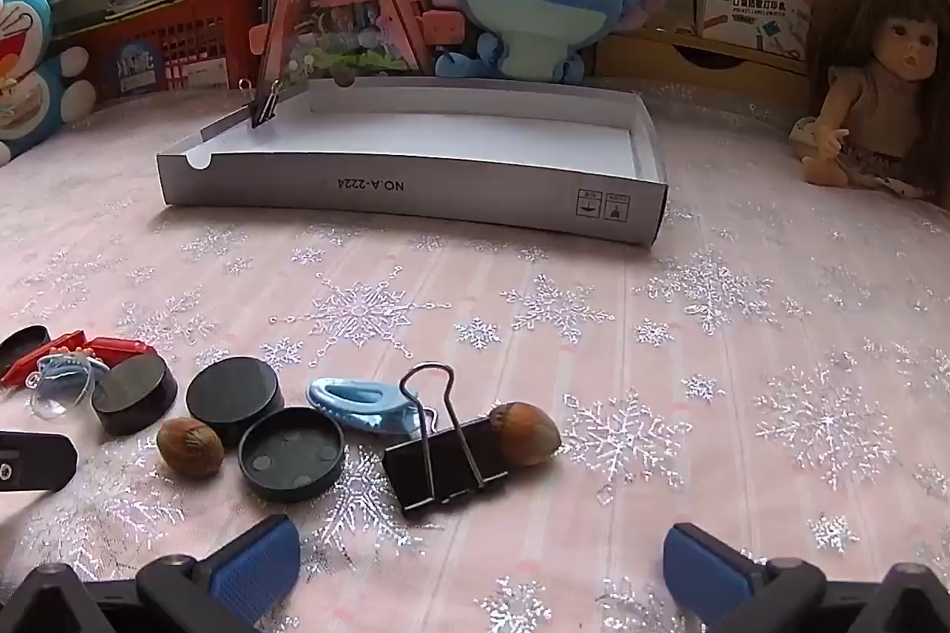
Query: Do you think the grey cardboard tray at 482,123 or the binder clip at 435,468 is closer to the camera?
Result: The binder clip.
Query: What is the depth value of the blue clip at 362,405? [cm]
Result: 17.7 centimeters.
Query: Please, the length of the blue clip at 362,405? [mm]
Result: 37 millimeters.
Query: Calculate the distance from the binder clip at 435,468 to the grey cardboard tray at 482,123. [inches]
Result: 14.1 inches.
